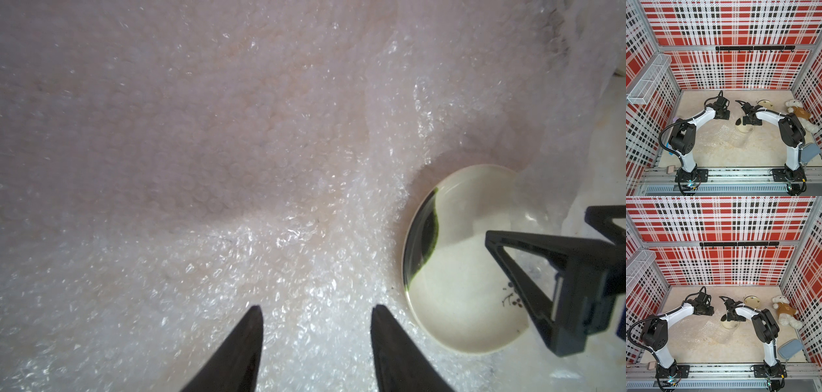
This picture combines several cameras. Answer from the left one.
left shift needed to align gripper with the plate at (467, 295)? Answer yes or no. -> no
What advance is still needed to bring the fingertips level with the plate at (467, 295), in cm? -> 8 cm
